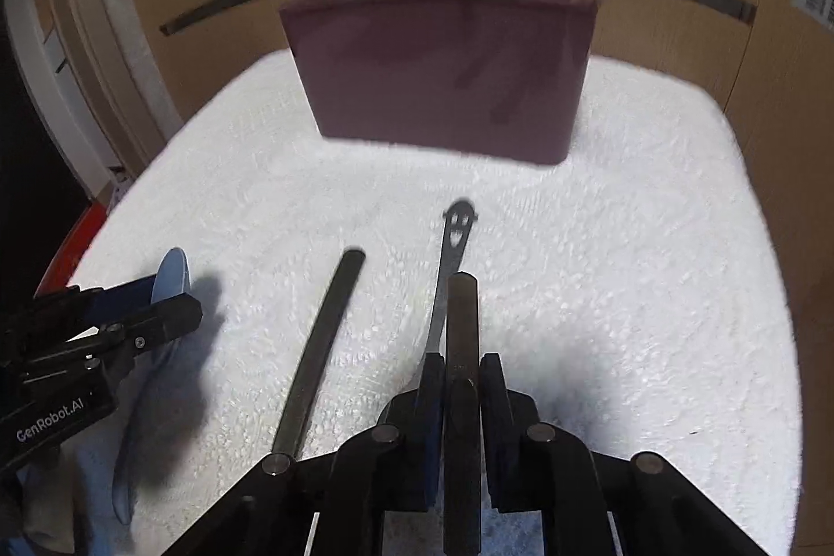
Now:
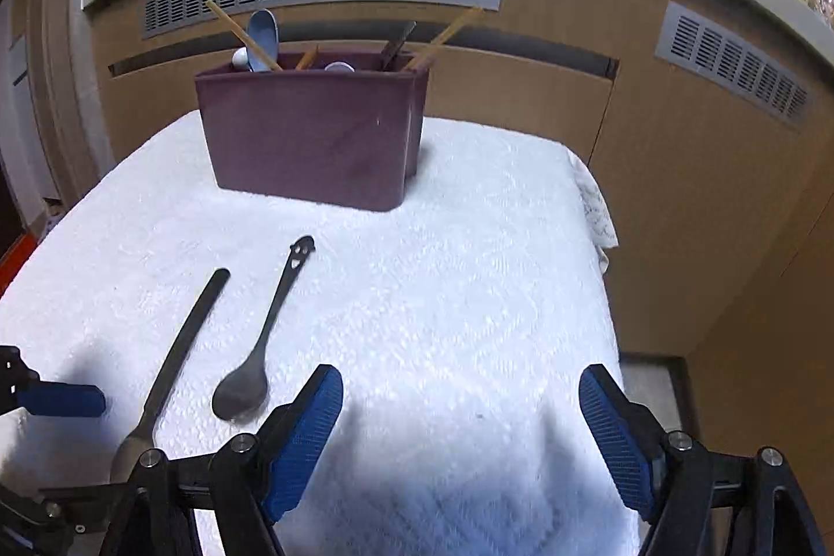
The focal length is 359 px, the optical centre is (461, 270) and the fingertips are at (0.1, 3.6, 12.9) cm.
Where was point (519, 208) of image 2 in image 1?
[691, 167]
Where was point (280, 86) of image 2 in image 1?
[396, 13]
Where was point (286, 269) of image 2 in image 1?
[444, 246]
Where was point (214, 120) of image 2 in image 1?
[309, 57]
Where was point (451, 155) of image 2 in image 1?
[598, 98]
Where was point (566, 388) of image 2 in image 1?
[771, 393]
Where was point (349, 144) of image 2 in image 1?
[502, 82]
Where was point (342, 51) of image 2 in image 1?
out of view
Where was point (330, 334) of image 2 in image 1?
[521, 338]
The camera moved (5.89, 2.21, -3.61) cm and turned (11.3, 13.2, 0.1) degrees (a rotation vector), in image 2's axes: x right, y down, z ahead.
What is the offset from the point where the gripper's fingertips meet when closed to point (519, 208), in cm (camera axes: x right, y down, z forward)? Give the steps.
Match in image 1: (691, 167)
Lens distortion: too large to triangulate
Depth ≈ 27.4 cm
Right of the camera ≈ 4.6 cm
Down from the camera ≈ -4.9 cm
Offset = (right, down, depth) − fingertips = (4.6, -4.9, 27.4) − (0.1, 3.6, 12.9) = (4.5, -8.5, 14.5) cm
Between the fingers? no
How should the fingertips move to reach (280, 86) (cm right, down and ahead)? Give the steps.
Match in image 1: (396, 13)
Lens distortion: too large to triangulate
Depth ≈ 18.7 cm
Right of the camera ≈ -11.7 cm
Down from the camera ≈ -11.9 cm
Offset = (right, down, depth) − fingertips = (-11.7, -11.9, 18.7) − (0.1, 3.6, 12.9) = (-11.8, -15.5, 5.8) cm
Between the fingers? no
